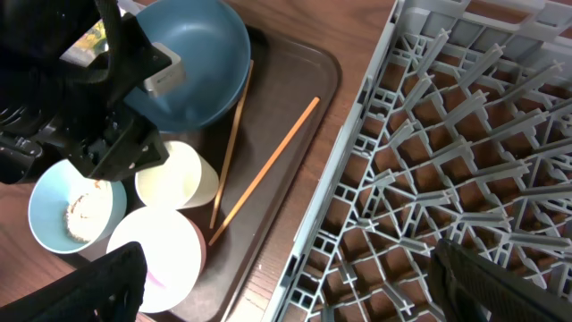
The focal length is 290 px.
Tell me how to nudge the arm so it's aiming right at the brown tray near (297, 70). Answer in centimetres.
=> right 1.7, up 1.6
How far forward, along the gripper's axis, is the light-blue bowl near (63, 184) from the tips of the jaws, in centimetres?
=> 27.1
Should the end effector go left or right so it's aligned with the light-blue bowl near (63, 184)?
=> left
How much further along its pointing direction must the tool tip go to reach the level of the brown tray, in centimetres?
=> 35.5
